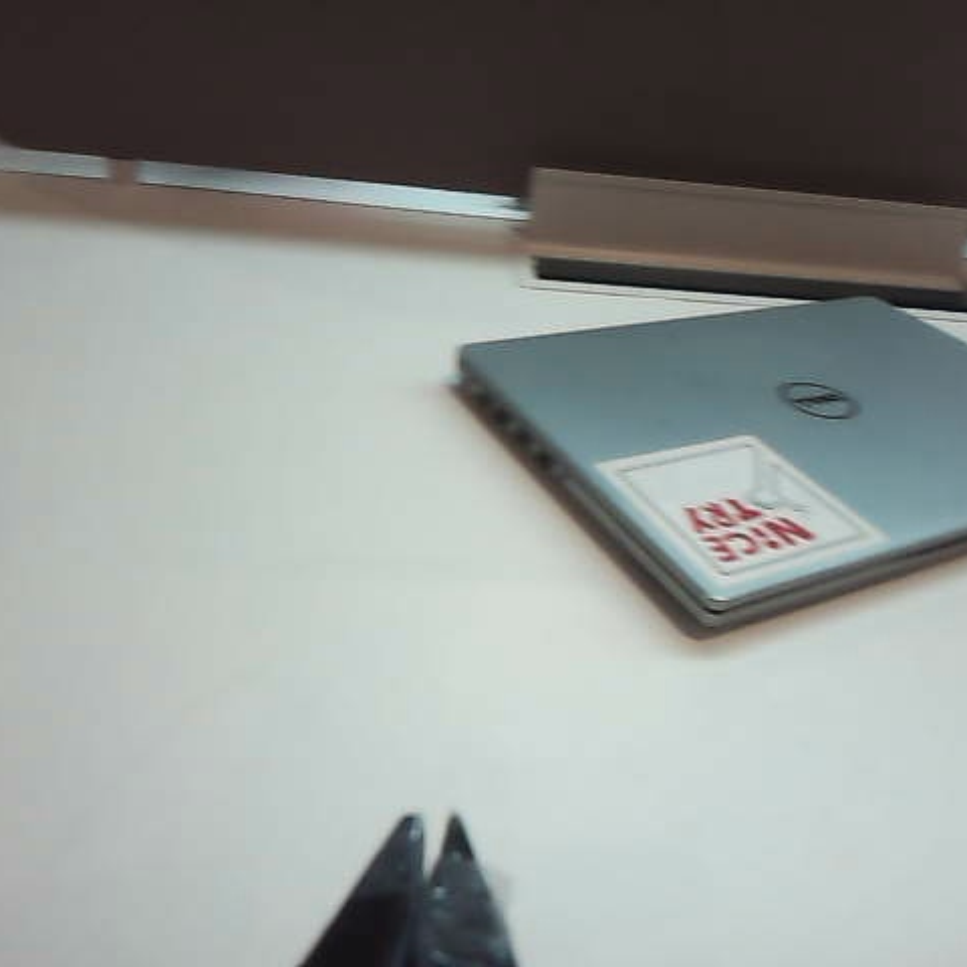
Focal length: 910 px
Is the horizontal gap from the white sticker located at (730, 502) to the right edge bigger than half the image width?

No.

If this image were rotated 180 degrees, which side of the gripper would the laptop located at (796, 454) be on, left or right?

Left.

